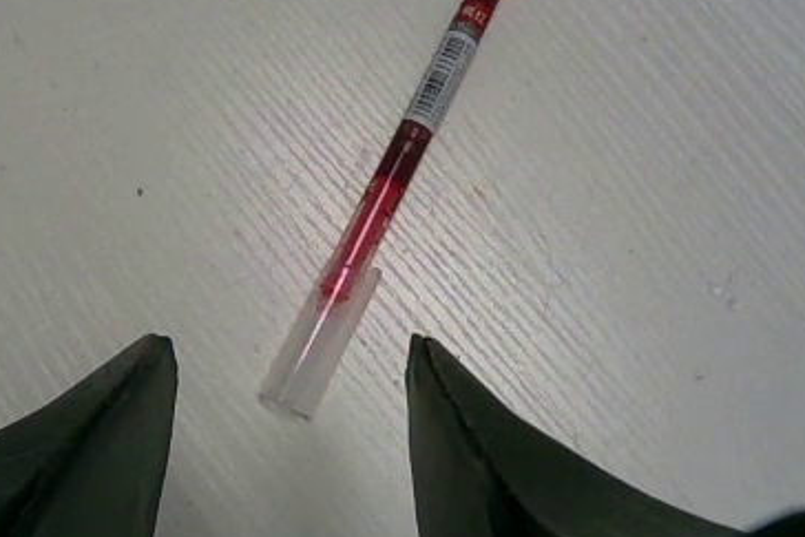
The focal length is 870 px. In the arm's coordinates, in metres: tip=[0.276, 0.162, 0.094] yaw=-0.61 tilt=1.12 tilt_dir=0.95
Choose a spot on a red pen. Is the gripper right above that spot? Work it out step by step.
Red pen: pixel (304, 370)
Where the gripper would land: (294, 397)
Offset right in the image ≈ 0.002 m
Offset up in the image ≈ 0.008 m
Image right, in the arm's axes = (cos(yaw), sin(yaw)) = (cos(-0.61), sin(-0.61)) = (0.820, -0.573)
Image up, in the arm's axes = (-sin(yaw), cos(yaw)) = (0.573, 0.820)
Move = offset right × image right + offset up × image up = 0.002 × (0.820, -0.573) + 0.008 × (0.573, 0.820) = (0.006, 0.005) m
Goal = tip + move = (0.276, 0.162) + (0.006, 0.005) = (0.282, 0.167) m
Distance to move = √(0.006² + 0.005²) = 0.008 m
Lined up (within 0.02 m)? 0.008 < 0.02, so yes
